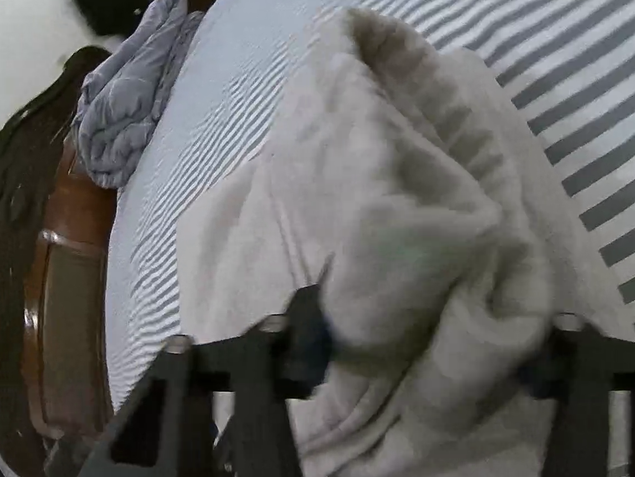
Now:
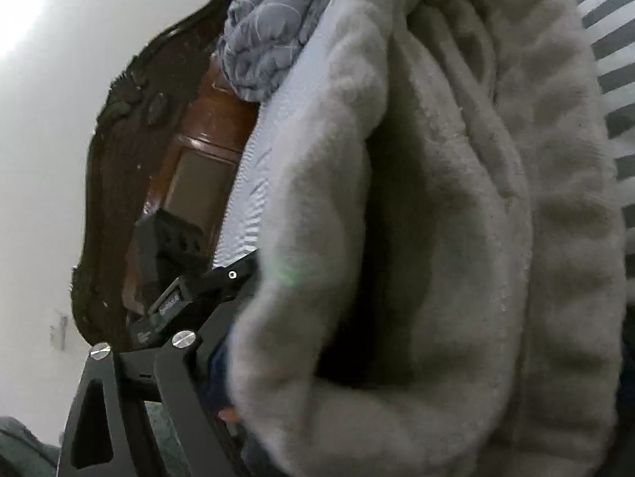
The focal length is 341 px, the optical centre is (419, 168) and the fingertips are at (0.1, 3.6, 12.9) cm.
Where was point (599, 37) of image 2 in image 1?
[524, 88]
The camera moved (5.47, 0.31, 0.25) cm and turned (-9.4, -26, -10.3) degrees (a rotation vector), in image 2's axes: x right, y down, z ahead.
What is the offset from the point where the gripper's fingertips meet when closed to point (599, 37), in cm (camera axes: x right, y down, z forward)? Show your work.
In image 1: (524, 88)
Lens distortion: too large to triangulate
Depth by eye ≈ 11.2 cm
Right of the camera ≈ 7.0 cm
Down from the camera ≈ -5.1 cm
From the fingertips = (right, down, depth) - fingertips = (7.0, -5.1, 11.2) - (0.1, 3.6, 12.9) = (6.9, -8.7, -1.7) cm
Would closing now pinch that exact spot? no
